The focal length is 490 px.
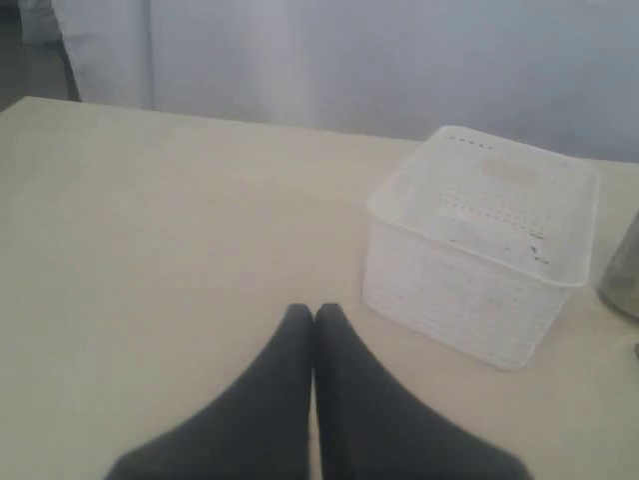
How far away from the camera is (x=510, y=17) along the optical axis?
2.211 ft

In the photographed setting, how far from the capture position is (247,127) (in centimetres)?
64.2

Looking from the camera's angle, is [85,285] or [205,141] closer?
[85,285]

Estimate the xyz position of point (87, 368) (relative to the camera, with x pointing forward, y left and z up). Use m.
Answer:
(0.313, 0.145, -0.095)

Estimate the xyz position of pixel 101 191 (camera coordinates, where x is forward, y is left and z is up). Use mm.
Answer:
(480, 210, 26)

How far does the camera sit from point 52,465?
261 mm

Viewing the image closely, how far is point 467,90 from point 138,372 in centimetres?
60.6

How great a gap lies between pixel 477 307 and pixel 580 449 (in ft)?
0.342

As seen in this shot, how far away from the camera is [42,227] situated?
1.390 feet

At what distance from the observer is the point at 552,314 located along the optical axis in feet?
0.971

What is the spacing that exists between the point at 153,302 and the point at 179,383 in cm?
7.6

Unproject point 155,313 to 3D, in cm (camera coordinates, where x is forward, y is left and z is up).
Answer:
(35.8, 11.8, -6.9)

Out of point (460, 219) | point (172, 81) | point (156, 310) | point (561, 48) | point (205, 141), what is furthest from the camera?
point (172, 81)

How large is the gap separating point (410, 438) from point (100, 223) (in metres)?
0.429

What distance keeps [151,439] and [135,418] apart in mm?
18

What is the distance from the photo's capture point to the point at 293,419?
0.224ft

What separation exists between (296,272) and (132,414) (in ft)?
0.547

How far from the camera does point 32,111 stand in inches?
23.81

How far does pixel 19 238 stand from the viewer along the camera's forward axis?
0.409m

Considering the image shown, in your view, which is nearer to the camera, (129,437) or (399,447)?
(399,447)

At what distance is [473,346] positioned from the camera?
335mm

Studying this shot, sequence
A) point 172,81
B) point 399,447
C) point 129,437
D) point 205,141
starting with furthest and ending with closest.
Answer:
point 172,81 > point 205,141 > point 129,437 > point 399,447

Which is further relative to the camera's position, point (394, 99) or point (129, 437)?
point (394, 99)
